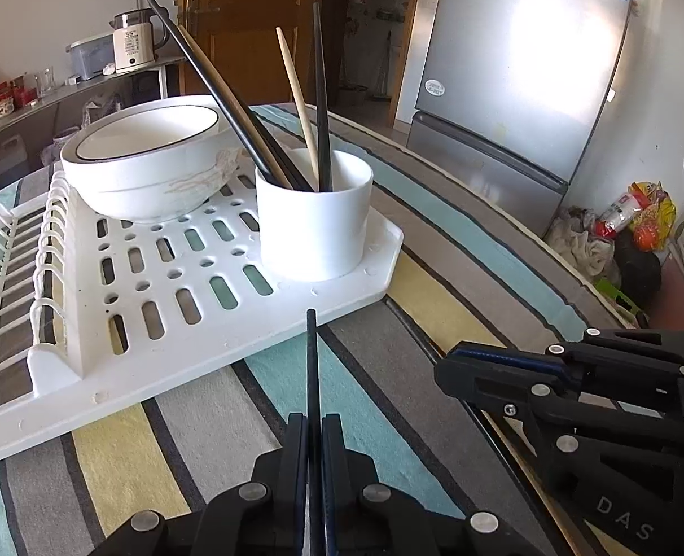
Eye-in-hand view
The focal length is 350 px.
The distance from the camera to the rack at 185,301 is 19.3 cm.
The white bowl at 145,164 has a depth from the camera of 18.2 cm.
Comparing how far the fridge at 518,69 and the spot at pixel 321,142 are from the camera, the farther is the fridge at 518,69.
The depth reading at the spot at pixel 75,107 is 101.0 cm.
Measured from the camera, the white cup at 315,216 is 18.0 cm away.
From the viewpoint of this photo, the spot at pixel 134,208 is 20.8 cm away.
